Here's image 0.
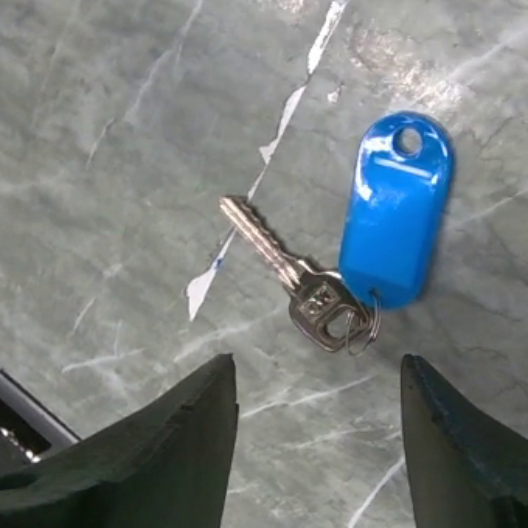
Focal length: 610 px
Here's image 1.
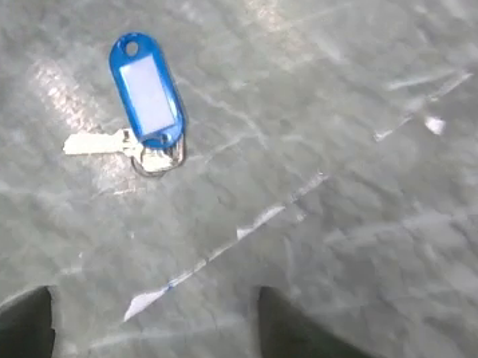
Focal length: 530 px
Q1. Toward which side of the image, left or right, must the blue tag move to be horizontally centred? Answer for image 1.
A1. right

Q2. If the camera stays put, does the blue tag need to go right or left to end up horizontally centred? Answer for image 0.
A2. left

